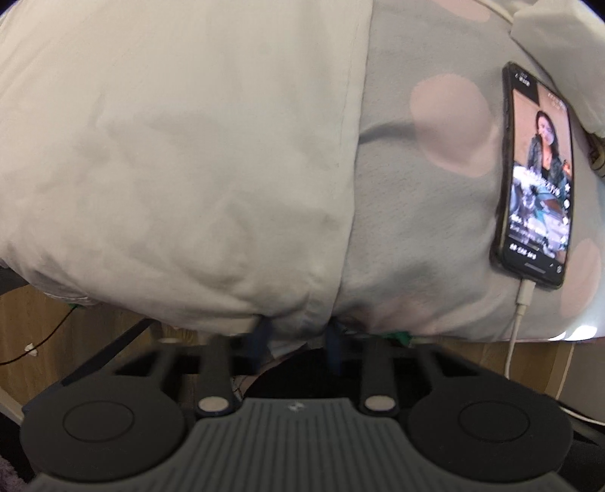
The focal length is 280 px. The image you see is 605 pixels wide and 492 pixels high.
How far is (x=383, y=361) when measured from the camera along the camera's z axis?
0.076 meters

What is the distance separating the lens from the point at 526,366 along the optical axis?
0.889m

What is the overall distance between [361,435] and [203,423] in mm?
32

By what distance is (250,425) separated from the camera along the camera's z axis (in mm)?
49

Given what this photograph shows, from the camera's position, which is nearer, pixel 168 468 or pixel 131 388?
pixel 168 468

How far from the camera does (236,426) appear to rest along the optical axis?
4.9 cm

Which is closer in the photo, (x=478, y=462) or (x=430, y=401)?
(x=478, y=462)

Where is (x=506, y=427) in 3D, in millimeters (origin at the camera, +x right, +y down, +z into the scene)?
(45, 37, 40)

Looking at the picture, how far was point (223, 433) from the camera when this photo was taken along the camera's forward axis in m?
0.047

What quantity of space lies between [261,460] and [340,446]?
0.048ft

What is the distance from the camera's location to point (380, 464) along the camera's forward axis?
3.9 centimetres

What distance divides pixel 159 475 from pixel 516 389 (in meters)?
0.081

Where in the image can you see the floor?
(34, 352)

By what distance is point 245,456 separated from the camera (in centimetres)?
4.1

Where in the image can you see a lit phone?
(537, 178)

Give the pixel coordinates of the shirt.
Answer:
(189,151)

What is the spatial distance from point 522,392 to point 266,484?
64 mm

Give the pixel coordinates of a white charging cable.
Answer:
[520, 307]

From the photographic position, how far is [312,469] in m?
0.039

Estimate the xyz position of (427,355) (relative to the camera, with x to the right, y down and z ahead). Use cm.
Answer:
(3.9, 3.1, 7.7)
